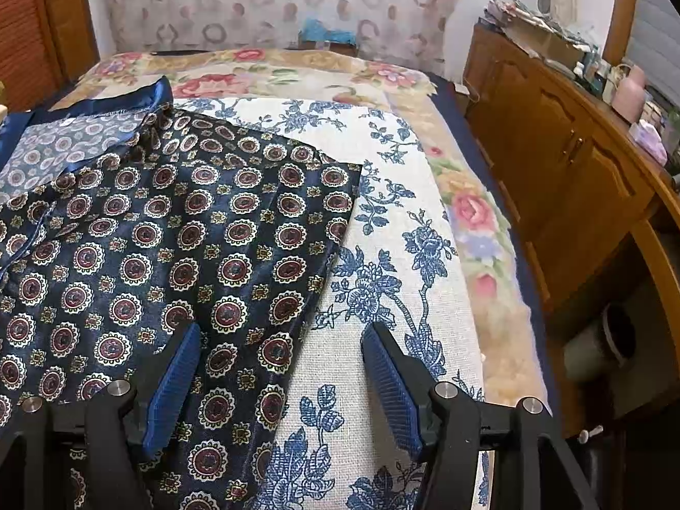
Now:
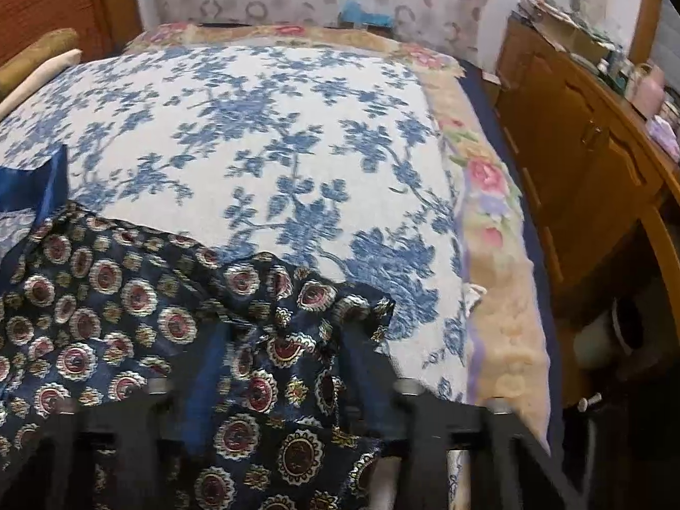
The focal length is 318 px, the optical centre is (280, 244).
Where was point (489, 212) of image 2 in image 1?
[480, 256]
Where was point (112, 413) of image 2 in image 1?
on the gripper
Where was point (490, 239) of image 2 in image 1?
[483, 290]
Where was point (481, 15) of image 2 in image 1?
[447, 24]
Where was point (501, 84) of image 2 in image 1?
[470, 94]
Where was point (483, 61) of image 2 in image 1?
[451, 72]
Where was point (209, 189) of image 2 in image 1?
hidden
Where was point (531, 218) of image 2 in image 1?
[522, 254]
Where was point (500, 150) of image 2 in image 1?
[484, 177]
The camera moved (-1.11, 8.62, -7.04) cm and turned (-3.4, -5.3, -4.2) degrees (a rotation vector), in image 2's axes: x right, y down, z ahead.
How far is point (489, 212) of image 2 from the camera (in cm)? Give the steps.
In image 1: (480, 256)
Lens distortion: too large to triangulate
Depth by eye ≈ 52.5 cm
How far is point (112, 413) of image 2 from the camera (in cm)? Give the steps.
In image 1: it moves with the camera, so can't triangulate
Depth by eye ≈ 6.2 cm
